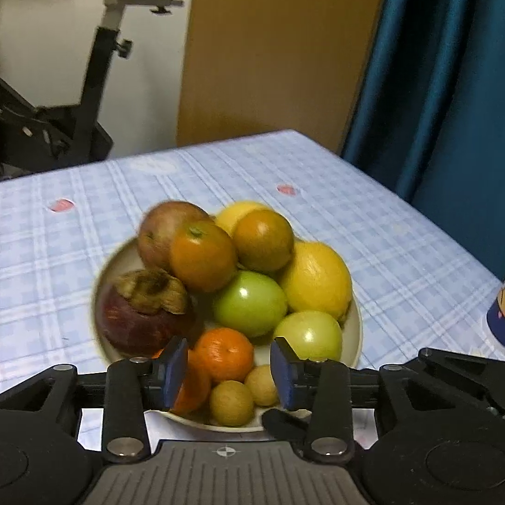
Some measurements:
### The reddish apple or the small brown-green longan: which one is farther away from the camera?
reddish apple

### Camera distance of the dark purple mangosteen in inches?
7.4

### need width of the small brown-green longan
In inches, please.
1.0

